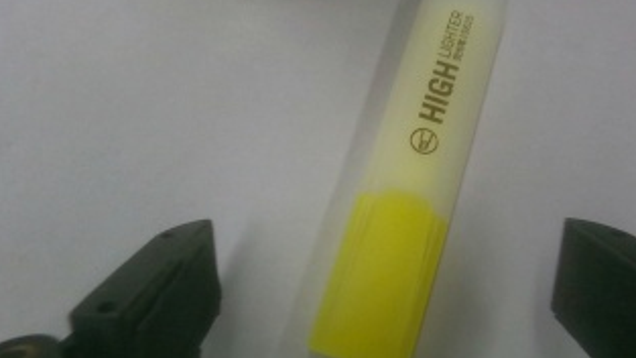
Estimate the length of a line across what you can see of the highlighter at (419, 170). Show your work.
Physical size ≈ 2.5 cm
Opposite edges: (370, 156), (460, 182)
Apparent size = √((460 - 370)² + (182 - 156)²) = 94 px
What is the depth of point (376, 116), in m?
0.13
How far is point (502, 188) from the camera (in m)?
0.13
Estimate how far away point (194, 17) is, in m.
0.14
